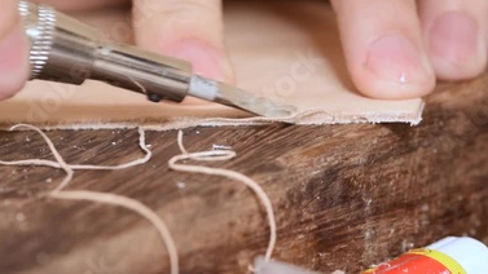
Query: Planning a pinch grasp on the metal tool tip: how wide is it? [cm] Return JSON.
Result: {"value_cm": 0.3}
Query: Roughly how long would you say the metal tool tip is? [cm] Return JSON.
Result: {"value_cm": 2.0}
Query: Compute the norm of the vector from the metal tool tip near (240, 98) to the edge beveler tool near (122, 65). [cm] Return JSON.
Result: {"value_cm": 2.5}
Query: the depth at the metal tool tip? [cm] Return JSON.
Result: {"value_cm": 25.5}
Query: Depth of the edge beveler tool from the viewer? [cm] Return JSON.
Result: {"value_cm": 24.3}
